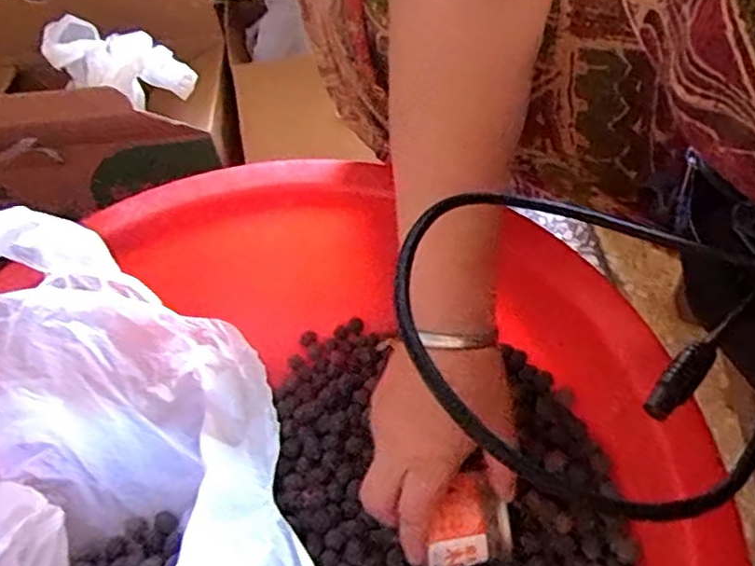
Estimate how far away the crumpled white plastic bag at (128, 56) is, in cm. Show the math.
Opposite edges: (41, 37), (195, 87)
Real size ≈ 16.7 cm
Apparent size = √((195 − 41)² + (87 − 37)²) = 162 px
Focal length ≈ 670 px
Distance = focal length × real size / apparent size = 670 × 16.7 / 162 = 69.1 cm
